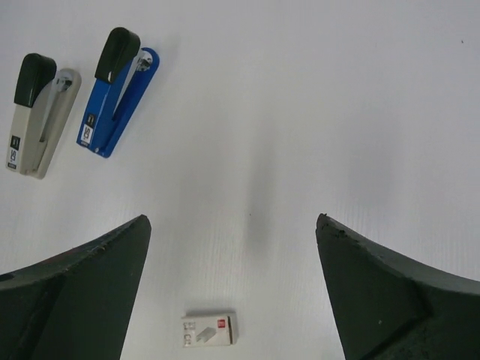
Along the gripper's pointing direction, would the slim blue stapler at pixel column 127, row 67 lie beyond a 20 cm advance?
Yes
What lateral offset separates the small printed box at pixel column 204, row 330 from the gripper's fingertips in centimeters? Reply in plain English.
That's 3.6 cm to the left.
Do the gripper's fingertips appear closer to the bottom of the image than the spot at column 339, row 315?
No.
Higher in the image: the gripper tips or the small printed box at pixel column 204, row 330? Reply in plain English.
In the image, the gripper tips appear higher than the small printed box at pixel column 204, row 330.
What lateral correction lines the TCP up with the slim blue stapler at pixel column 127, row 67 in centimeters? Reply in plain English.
12.5 cm to the left, roughly.
